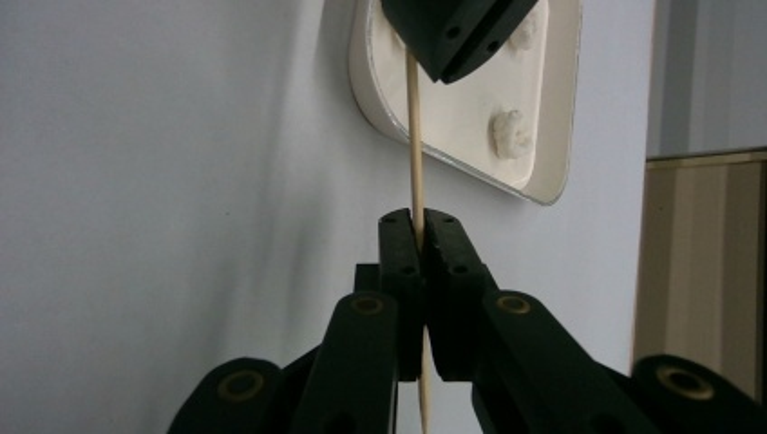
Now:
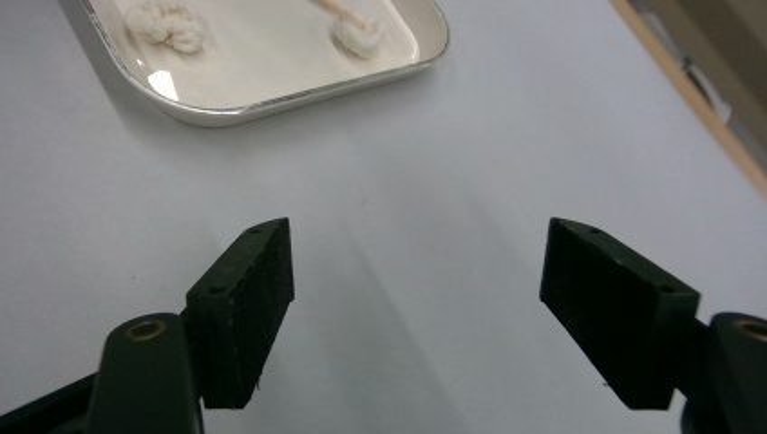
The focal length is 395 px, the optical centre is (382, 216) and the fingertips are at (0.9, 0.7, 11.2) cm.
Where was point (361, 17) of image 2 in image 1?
[522, 125]
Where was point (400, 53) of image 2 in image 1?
[519, 172]
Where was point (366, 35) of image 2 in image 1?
[516, 142]
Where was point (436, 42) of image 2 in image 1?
[548, 189]
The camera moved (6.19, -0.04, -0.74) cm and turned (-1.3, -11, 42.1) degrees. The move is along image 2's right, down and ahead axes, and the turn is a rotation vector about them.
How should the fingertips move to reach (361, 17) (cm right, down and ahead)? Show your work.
Same point in image 1: (522, 125)
Lens distortion: small
With the camera's turn undone = (522, 125) rotated by (1.3, 11, -42.1) degrees = (497, 6)
Disparity in x = 497 - 361 = 136 px
Pixels from centre = 497 - 382 = 115 px
Depth = (focal length * move right - pixels from centre * move ahead) / disparity = (395 * 6.19 - 115 * (-0.74)) / 136 = (2445.05 - (-85.1)) / 136 = 2530.15 / 136 = 18.6 cm
Right of the camera = (x - centre x) * depth / focal length = (361 - 382) * 18.6 / 395 = -1.0 cm
Down from the camera = (y - centre y) * depth / focal length = (17 - 216) * 18.6 / 395 = -9.4 cm
From the fingertips = (right, down, depth) - fingertips = (-1.0, -9.4, 18.6) - (0.9, 0.7, 11.2) = (-1.9, -10.1, 7.4) cm
Between the fingers? no
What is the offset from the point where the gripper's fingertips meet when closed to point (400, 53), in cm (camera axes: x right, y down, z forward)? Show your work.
Same point in image 1: (519, 172)
Lens distortion: small
With the camera's turn undone = (519, 172) rotated by (1.3, 11, -42.1) degrees = (529, 45)
Disparity in x = 529 - 400 = 129 px
Pixels from centre = 529 - 382 = 147 px
Depth = (focal length * move right - pixels from centre * move ahead) / disparity = (395 * 6.19 - 147 * (-0.74)) / 129 = (2445.05 - (-108.78)) / 129 = 2553.83 / 129 = 19.8 cm
Right of the camera = (x - centre x) * depth / focal length = (400 - 382) * 19.8 / 395 = 0.9 cm
Down from the camera = (y - centre y) * depth / focal length = (53 - 216) * 19.8 / 395 = -8.2 cm
From the fingertips = (right, down, depth) - fingertips = (0.9, -8.2, 19.8) - (0.9, 0.7, 11.2) = (0.0, -8.9, 8.6) cm
Between the fingers? no
